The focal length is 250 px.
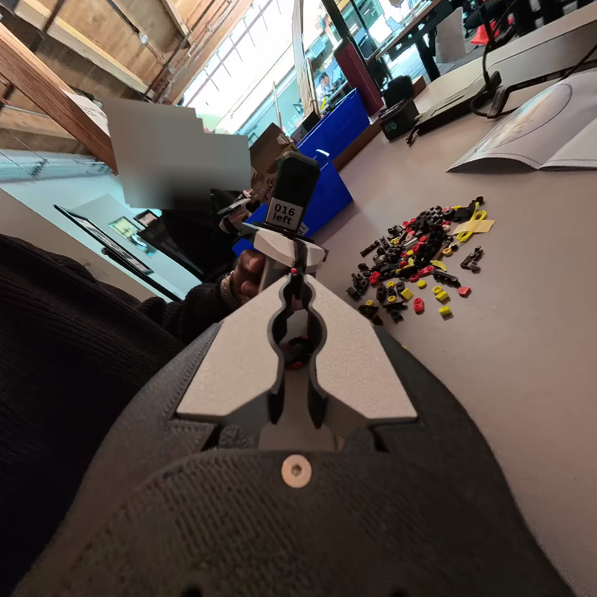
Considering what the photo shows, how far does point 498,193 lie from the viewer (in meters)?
0.256

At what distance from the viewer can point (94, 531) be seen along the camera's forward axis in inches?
1.75

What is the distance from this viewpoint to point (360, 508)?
4.5cm

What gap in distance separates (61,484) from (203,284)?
25.9 centimetres

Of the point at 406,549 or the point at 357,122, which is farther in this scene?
the point at 357,122

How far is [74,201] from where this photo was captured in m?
3.952

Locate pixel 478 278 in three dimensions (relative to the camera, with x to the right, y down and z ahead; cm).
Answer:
(15.0, -1.7, 21.0)

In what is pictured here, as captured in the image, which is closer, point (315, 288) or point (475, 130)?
point (315, 288)

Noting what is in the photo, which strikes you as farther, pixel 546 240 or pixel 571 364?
pixel 546 240

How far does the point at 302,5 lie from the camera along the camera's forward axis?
0.959 m

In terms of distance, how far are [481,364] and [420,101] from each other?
77.3 cm

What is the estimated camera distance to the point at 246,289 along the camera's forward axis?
0.274 meters

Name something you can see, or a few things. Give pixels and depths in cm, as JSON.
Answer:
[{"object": "small black box", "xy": [397, 119], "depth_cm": 56.7}, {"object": "open booklet", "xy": [533, 135], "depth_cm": 24.9}, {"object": "blue bin", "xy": [330, 190], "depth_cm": 51.4}, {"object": "grey table", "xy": [500, 323], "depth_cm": 17.4}]

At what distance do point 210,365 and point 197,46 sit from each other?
7.073 metres

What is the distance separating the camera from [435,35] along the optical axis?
8.034 feet

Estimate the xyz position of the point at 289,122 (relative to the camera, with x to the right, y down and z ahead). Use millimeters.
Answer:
(-177, -3406, 4844)

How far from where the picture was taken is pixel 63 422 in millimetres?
206

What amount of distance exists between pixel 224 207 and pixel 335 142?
0.539 m
